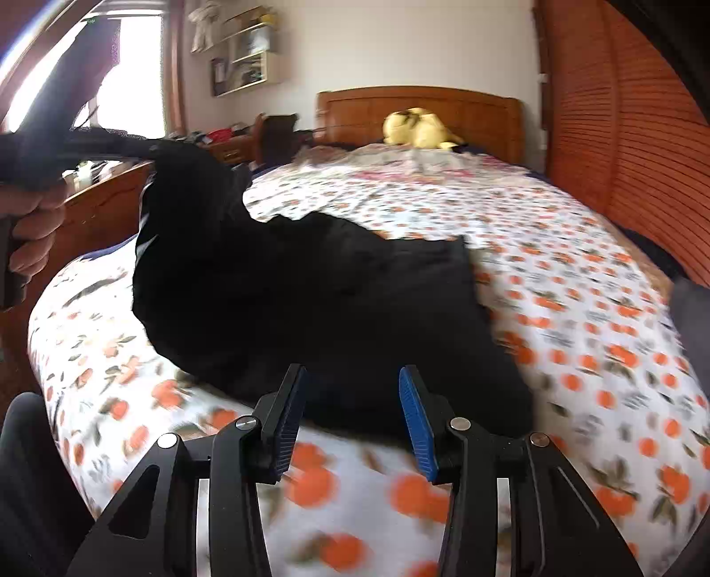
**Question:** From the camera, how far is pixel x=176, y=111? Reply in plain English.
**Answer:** Around 1.29 m.

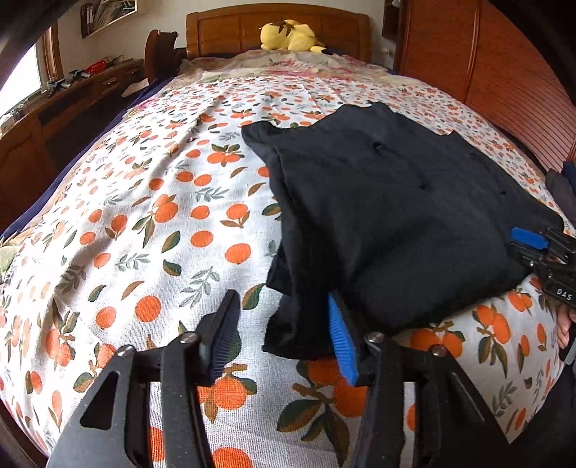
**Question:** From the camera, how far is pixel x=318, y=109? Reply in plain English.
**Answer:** Around 0.39 m.

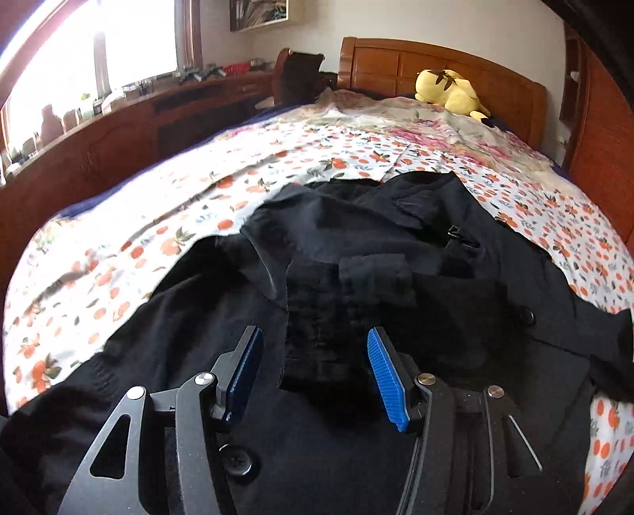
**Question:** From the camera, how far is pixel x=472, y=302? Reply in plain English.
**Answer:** Around 0.15 m.

